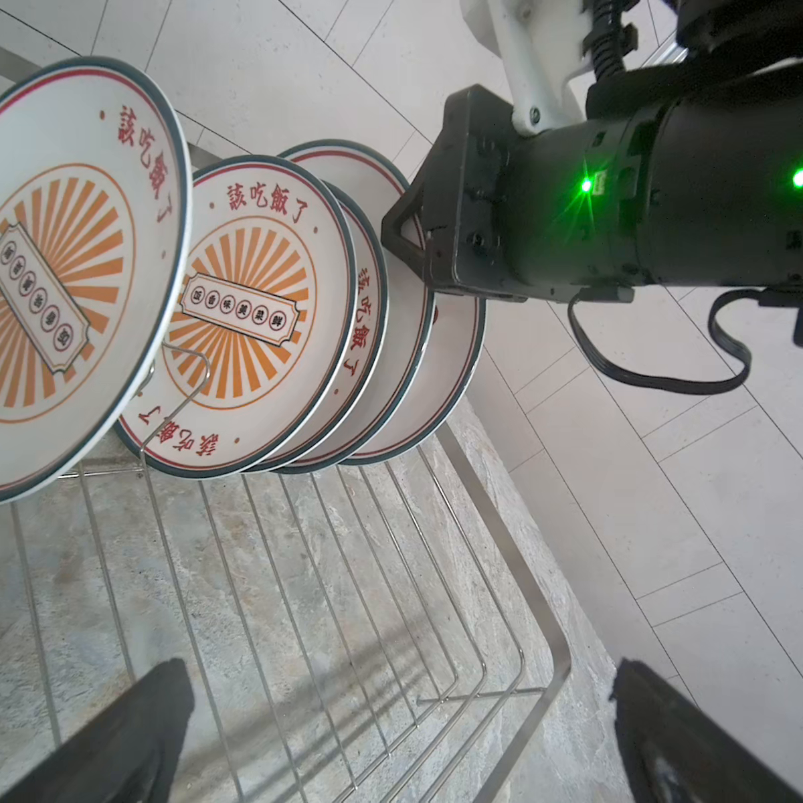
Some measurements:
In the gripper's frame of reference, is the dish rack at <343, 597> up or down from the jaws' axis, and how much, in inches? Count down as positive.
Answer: 6.7
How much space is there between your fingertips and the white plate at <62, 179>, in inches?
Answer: 9.6
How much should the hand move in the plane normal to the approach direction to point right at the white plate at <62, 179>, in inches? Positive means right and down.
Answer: -5.9, -3.6
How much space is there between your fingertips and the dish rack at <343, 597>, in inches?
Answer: 10.1
